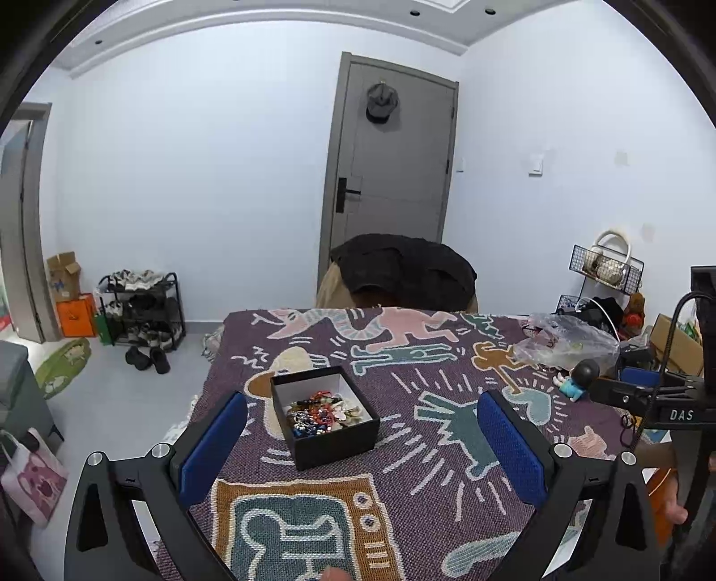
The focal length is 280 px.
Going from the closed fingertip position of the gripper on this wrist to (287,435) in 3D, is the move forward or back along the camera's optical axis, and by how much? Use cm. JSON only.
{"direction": "forward", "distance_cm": 15.8}

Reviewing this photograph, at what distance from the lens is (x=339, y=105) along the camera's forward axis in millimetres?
1405

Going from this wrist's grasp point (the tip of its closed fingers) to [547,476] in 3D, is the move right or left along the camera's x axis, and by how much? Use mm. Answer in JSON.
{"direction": "right", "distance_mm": 57}

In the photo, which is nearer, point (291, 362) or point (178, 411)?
point (291, 362)

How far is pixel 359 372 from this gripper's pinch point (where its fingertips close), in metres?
0.35

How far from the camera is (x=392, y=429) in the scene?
360mm

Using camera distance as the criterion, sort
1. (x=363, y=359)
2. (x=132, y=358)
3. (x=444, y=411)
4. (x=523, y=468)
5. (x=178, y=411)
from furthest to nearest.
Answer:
(x=132, y=358) > (x=178, y=411) > (x=363, y=359) > (x=444, y=411) > (x=523, y=468)

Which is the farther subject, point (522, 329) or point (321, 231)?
point (321, 231)

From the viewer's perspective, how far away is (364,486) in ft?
0.88

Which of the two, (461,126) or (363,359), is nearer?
(363,359)

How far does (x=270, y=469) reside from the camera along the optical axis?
0.27 m

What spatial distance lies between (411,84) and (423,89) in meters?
0.10

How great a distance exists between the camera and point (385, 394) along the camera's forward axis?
42.8 centimetres

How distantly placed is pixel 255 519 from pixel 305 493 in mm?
64

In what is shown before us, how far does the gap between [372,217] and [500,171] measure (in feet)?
2.94

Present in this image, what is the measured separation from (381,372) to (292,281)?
150.8cm

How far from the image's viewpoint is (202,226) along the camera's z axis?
5.065 ft

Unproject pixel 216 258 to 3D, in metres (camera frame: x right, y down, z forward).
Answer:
(-0.970, -0.357, 1.657)

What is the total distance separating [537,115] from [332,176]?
1.28 metres

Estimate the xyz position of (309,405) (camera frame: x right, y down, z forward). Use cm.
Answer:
(-6.7, 12.4, 34.5)

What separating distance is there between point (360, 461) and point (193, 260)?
5.964 ft

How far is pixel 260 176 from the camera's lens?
1516mm

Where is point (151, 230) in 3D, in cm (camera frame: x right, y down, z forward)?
(-143.6, -55.2, 143.7)

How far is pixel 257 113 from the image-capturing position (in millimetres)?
1321

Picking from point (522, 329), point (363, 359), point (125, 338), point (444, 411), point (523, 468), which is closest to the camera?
point (523, 468)

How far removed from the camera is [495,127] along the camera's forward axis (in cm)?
122.3

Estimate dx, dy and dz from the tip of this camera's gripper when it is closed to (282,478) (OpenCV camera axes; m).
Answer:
(-0.089, 0.156, 0.133)
